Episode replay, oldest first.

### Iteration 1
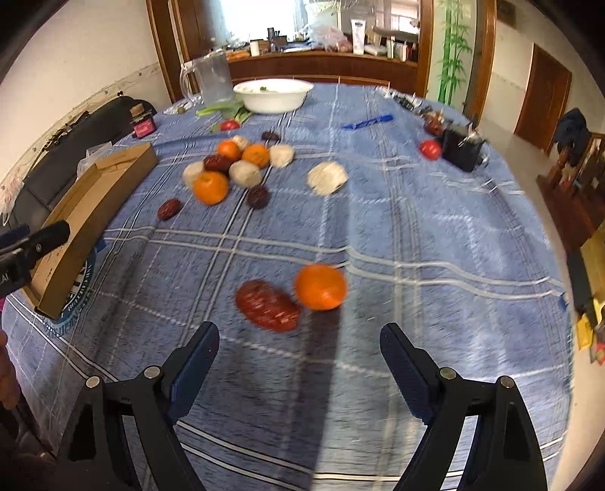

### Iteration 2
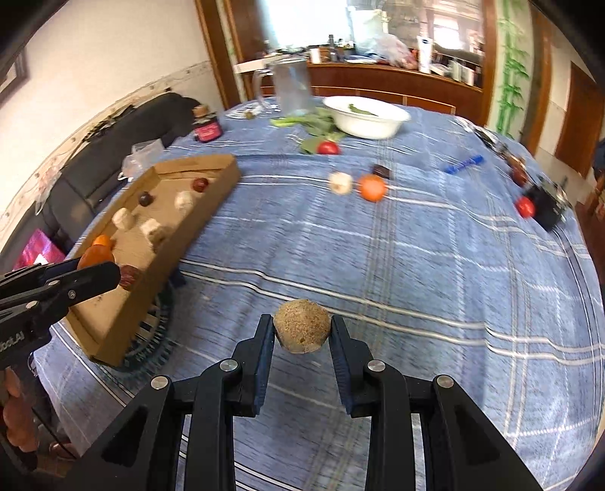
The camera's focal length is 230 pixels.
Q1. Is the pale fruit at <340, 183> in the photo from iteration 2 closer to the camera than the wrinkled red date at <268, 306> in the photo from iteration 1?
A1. nope

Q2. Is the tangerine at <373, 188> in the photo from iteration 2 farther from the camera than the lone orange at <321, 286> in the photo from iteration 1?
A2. yep

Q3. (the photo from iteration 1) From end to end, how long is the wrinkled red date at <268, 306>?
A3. approximately 45 millimetres

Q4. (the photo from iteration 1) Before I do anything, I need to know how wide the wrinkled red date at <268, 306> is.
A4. approximately 29 millimetres

